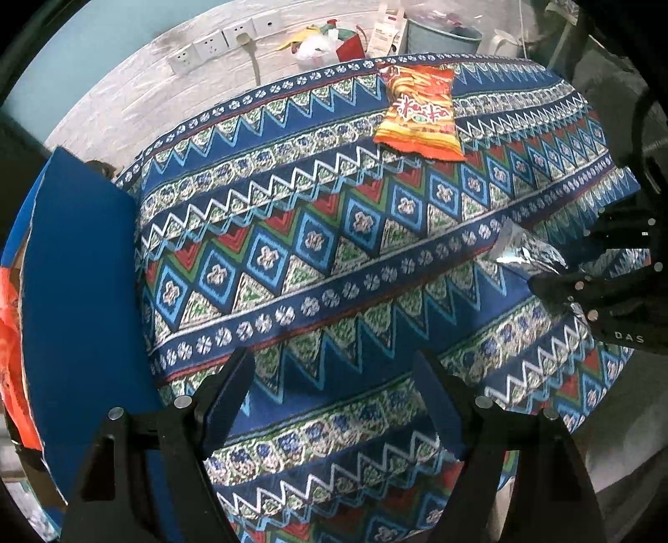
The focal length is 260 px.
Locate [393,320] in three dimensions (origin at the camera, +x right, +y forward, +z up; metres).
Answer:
(0.039, 0.159, -0.025)

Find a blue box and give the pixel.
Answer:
[79,292]

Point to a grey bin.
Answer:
(442, 35)

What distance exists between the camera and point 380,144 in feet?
0.632

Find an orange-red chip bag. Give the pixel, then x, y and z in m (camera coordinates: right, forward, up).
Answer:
(419, 112), at (0.069, 0.163, 0.134)

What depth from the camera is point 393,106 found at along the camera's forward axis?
165 millimetres

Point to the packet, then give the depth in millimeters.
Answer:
(526,250), 142 millimeters

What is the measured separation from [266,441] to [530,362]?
184mm

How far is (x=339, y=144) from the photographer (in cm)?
19.3

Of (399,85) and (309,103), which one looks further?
(309,103)

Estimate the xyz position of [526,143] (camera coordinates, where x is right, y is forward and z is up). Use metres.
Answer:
(0.213, 0.190, 0.152)

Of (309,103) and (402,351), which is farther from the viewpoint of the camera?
(309,103)

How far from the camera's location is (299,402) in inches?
5.58

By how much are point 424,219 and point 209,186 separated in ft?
0.560

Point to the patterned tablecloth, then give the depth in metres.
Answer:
[292, 250], 0.171 metres

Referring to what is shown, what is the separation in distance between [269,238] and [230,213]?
0.127 ft

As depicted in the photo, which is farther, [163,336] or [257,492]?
[163,336]

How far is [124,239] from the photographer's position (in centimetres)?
16.6

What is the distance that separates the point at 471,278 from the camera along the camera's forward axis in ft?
0.536

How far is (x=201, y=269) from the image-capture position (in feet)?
0.526

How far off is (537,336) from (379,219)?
14.9 centimetres

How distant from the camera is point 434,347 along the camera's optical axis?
152 mm
